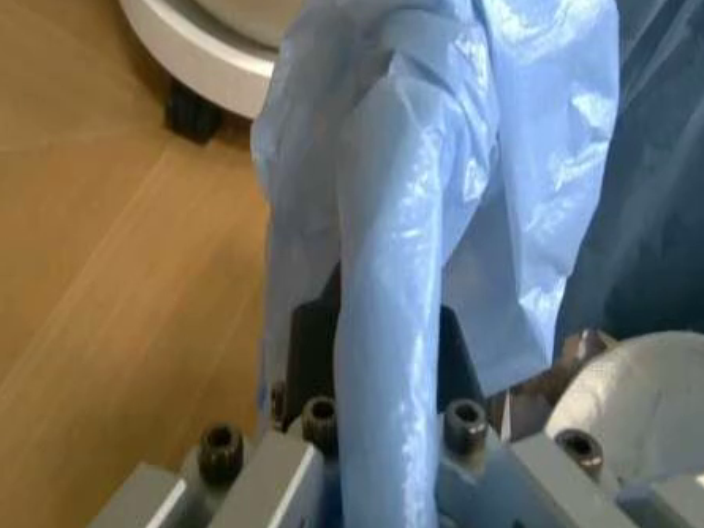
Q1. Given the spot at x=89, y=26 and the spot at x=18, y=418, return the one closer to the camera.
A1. The spot at x=18, y=418 is nearer the lens.

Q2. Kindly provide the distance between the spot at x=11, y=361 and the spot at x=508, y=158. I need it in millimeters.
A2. Close to 447 mm.

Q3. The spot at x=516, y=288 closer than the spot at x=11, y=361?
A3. Yes.

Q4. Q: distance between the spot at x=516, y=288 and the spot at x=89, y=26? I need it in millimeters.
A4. approx 606 mm

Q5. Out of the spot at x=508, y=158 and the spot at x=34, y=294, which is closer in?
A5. That would be the spot at x=508, y=158.

